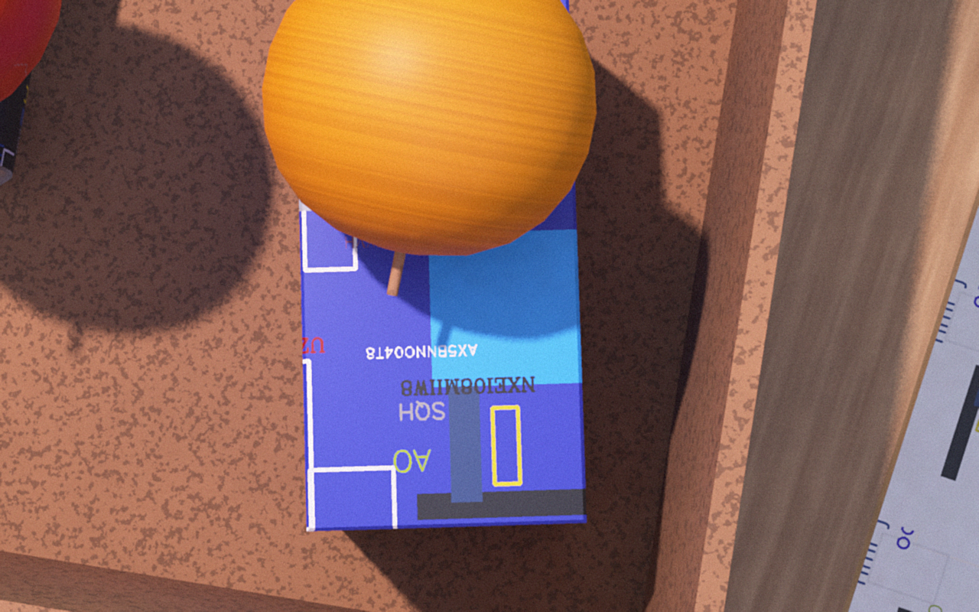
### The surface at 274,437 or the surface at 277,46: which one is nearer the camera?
The surface at 277,46

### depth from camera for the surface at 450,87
38.4 cm

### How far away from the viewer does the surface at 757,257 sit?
41.5 cm

